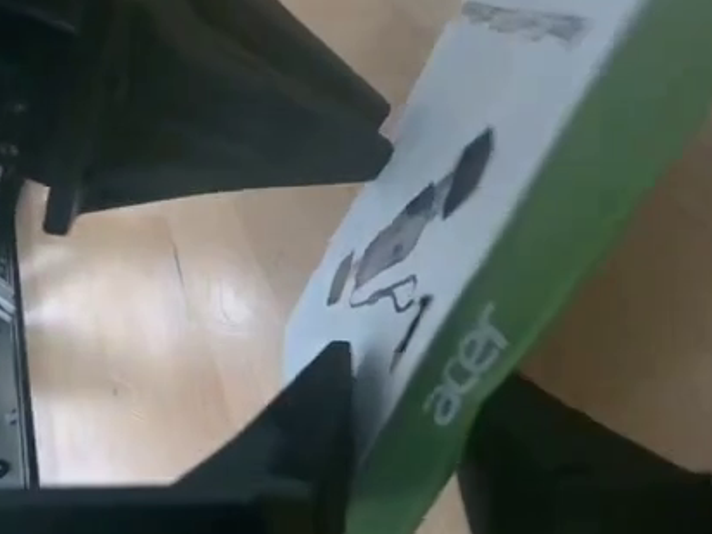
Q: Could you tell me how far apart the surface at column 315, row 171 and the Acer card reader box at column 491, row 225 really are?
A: 74 millimetres
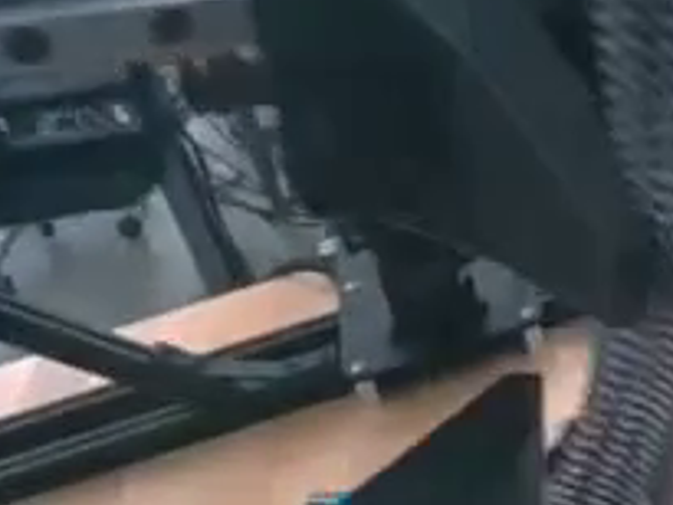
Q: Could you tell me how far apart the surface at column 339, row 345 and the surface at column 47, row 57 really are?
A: 513 millimetres
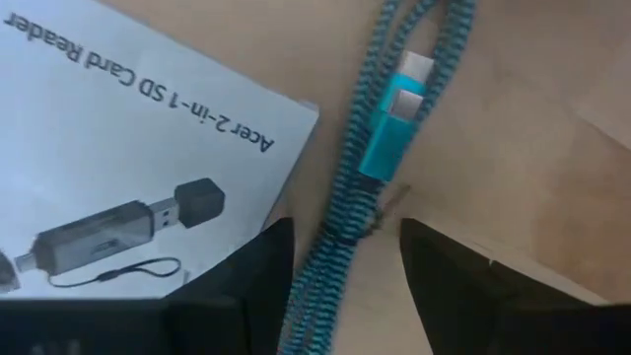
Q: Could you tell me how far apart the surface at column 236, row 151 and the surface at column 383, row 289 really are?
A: 70 millimetres
